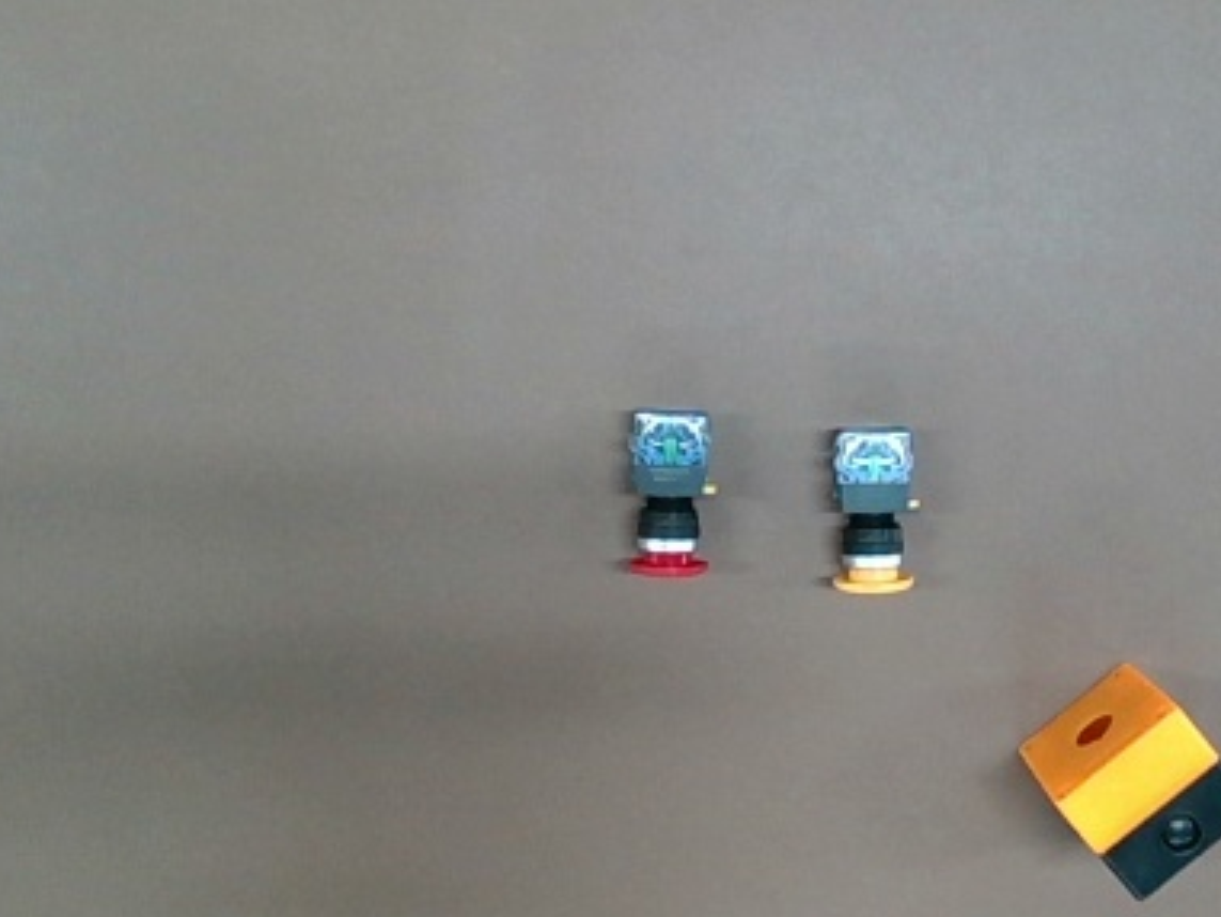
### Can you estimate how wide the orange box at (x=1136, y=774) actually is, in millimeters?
Maybe 72 mm.

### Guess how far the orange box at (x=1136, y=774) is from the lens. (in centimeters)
The depth is 55.5 cm.

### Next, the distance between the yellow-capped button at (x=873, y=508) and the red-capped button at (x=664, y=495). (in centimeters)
9.6 cm

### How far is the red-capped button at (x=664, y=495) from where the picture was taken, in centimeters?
Depth: 57.1 cm.

